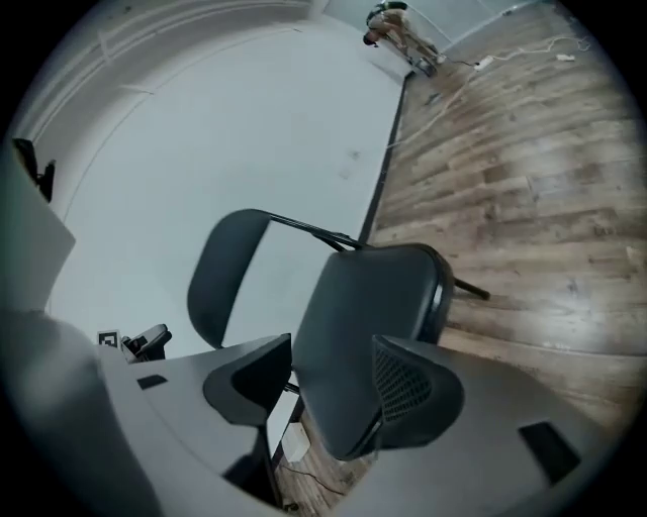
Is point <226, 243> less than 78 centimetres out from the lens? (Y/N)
Y.
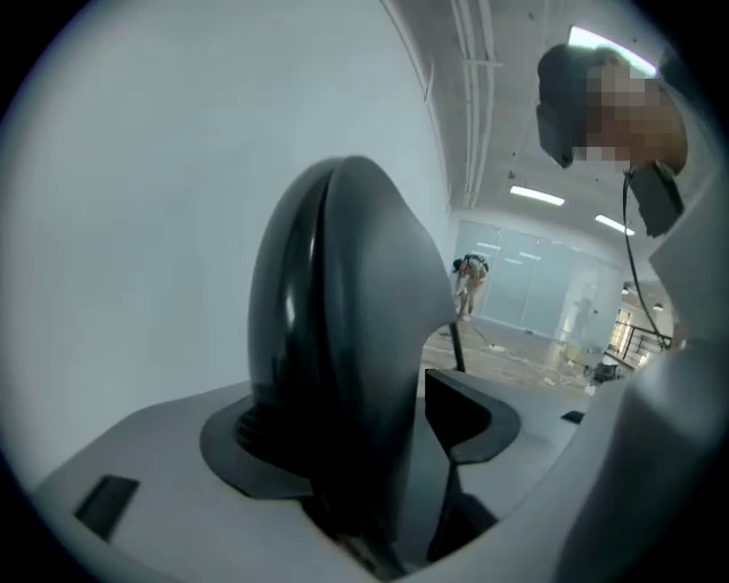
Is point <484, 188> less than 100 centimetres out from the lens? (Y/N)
N.
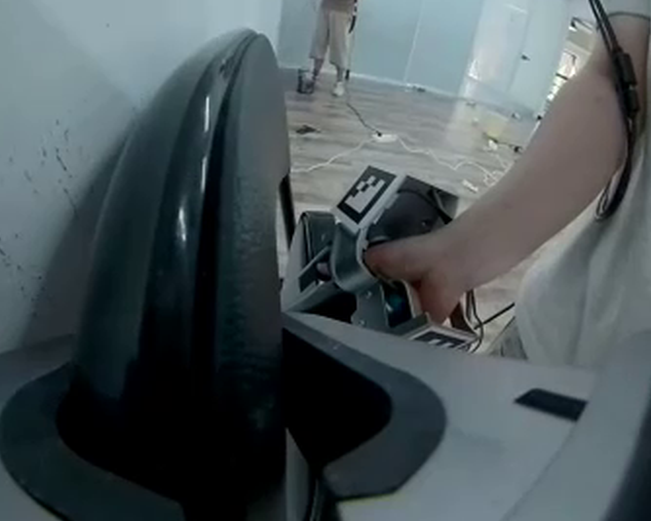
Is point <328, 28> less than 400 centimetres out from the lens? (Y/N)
Y.
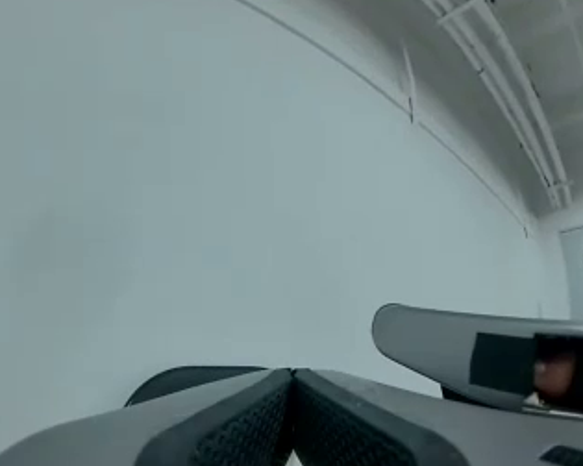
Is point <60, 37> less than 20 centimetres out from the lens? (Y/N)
N.
